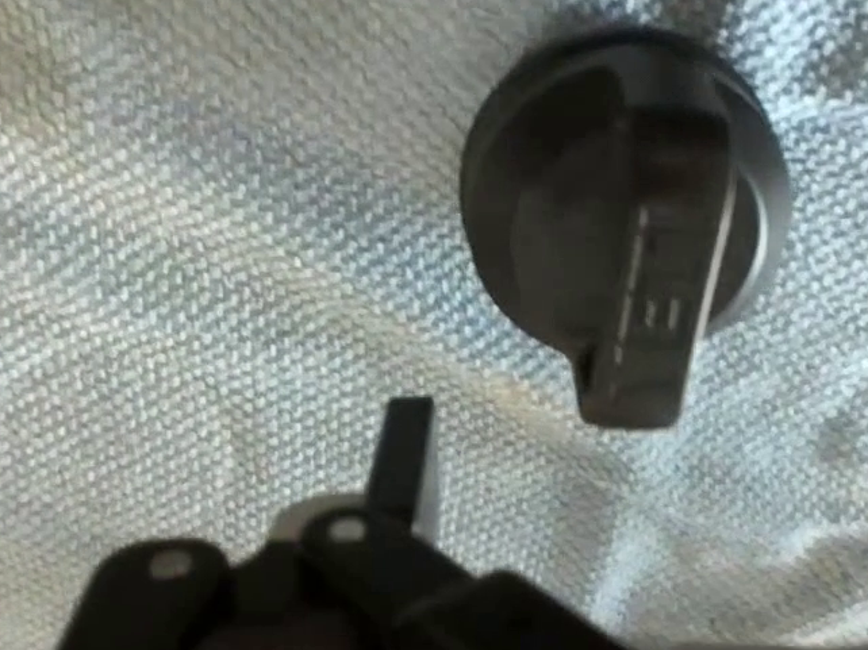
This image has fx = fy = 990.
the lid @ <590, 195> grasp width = 7.3 cm
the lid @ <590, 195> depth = 19.6 cm
